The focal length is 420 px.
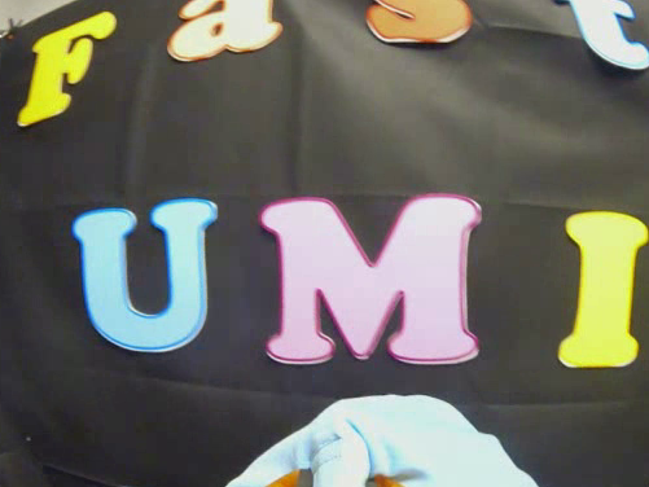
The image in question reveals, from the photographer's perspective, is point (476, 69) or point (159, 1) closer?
point (476, 69)

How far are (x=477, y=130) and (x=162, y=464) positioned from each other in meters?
0.95

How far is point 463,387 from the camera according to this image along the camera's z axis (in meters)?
0.64

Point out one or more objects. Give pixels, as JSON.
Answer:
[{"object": "pale blue garment", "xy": [411, 459]}]

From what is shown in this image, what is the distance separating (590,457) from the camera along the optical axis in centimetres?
58.2

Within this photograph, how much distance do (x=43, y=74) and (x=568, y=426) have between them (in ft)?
4.92

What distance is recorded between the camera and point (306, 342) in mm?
693

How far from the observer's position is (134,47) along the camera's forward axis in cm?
79.9

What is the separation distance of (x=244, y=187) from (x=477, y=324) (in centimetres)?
47.6

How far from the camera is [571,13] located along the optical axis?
629mm

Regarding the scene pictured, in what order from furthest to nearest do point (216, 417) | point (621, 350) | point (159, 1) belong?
point (159, 1) → point (216, 417) → point (621, 350)

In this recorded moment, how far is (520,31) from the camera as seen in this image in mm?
652

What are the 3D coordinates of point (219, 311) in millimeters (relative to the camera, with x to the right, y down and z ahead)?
(-186, 134, 722)

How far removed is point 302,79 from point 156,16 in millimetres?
450

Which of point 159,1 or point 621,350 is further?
point 159,1

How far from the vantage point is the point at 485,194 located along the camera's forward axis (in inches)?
25.98

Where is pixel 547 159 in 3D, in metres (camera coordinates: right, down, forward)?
(0.373, -0.174, 0.642)

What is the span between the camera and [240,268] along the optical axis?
721 millimetres
